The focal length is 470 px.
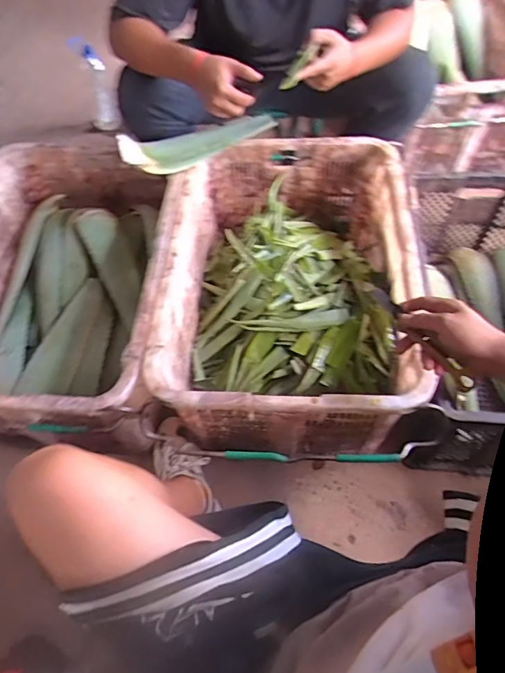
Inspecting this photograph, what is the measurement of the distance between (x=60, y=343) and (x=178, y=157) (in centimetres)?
50.9

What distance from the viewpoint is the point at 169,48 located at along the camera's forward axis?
3.251ft

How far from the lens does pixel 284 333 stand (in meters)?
0.980

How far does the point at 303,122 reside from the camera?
176.7 centimetres

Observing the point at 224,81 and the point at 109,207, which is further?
the point at 109,207

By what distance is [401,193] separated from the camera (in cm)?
107.4

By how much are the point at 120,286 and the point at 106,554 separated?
2.524 ft

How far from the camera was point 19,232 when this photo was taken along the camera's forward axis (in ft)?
4.045

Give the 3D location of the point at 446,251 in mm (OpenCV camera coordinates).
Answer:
(605, -265, 1451)

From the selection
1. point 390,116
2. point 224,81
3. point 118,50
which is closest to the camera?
point 224,81

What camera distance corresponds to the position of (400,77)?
1216 millimetres

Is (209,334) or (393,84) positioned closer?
(209,334)

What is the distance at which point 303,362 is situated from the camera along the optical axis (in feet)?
3.095

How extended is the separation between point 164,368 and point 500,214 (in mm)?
1109

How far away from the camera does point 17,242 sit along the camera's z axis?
1240 millimetres

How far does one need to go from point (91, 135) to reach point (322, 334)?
4.902 feet

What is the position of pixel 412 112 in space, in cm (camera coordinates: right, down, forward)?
(45.2, -63.3, 131.6)

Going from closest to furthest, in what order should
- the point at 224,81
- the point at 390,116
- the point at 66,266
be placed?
the point at 224,81 < the point at 66,266 < the point at 390,116

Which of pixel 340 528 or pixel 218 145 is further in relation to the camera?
pixel 218 145

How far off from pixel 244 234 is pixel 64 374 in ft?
1.747

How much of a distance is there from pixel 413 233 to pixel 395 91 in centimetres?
45.2

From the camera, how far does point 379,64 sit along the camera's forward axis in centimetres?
115.3

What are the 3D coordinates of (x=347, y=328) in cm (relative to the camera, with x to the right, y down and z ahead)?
(19.3, -1.6, 95.0)
